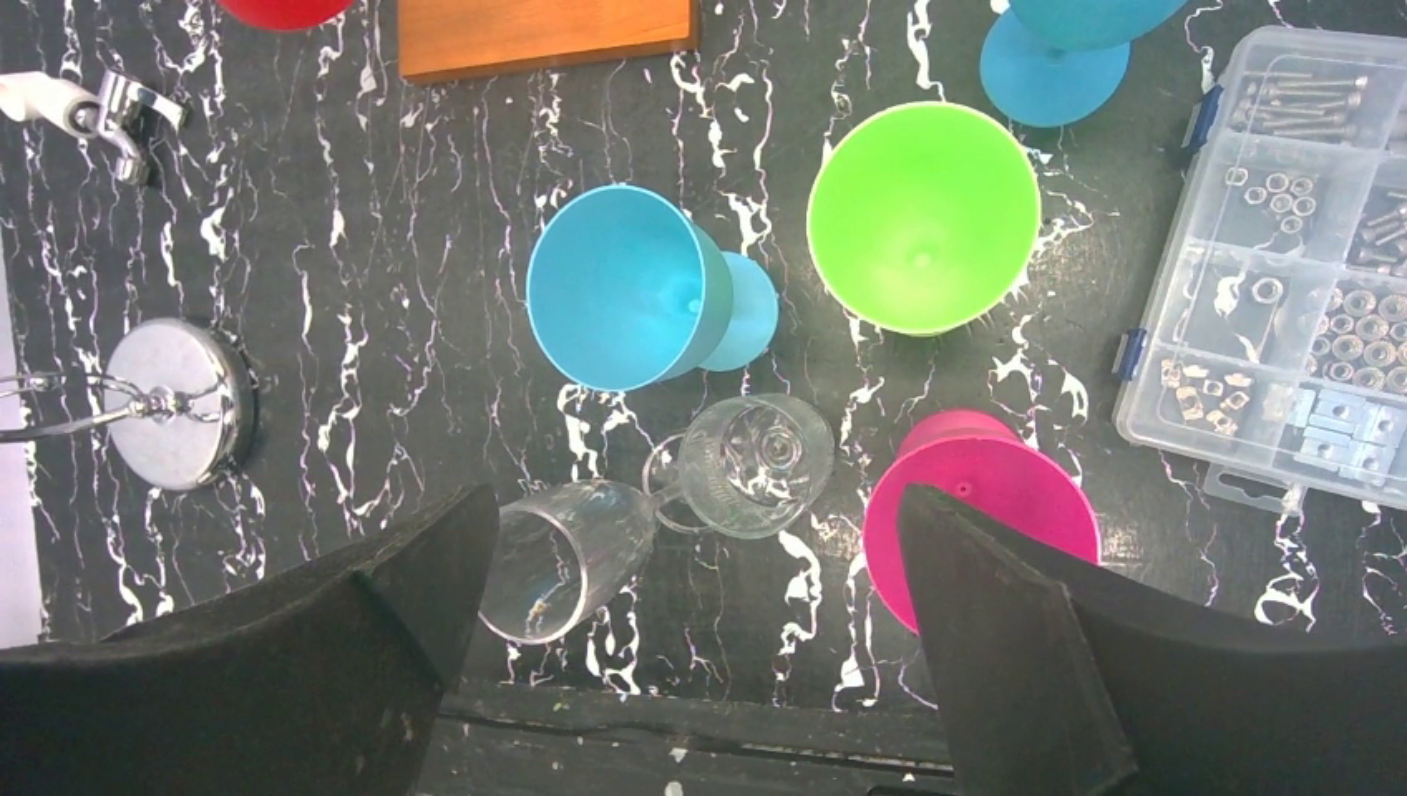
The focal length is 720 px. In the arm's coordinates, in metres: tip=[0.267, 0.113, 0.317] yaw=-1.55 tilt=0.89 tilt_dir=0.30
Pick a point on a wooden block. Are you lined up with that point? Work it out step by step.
Wooden block: pixel (467, 37)
Spot straight below the gripper: (850, 418)
Offset right in the image ≈ -0.248 m
Offset up in the image ≈ 0.255 m
Image right, in the arm's axes = (cos(yaw), sin(yaw)) = (cos(-1.55), sin(-1.55)) = (0.021, -1.000)
Image up, in the arm's axes = (-sin(yaw), cos(yaw)) = (1.000, 0.021)
Move = offset right × image right + offset up × image up = -0.248 × (0.021, -1.000) + 0.255 × (1.000, 0.021) = (0.250, 0.253) m
Target = tip + move = (0.267, 0.113) + (0.250, 0.253) = (0.517, 0.366) m
Length of the move = √(0.250² + 0.253²) = 0.356 m
Lined up (within 0.02 m)? 0.356 ≥ 0.02, so no
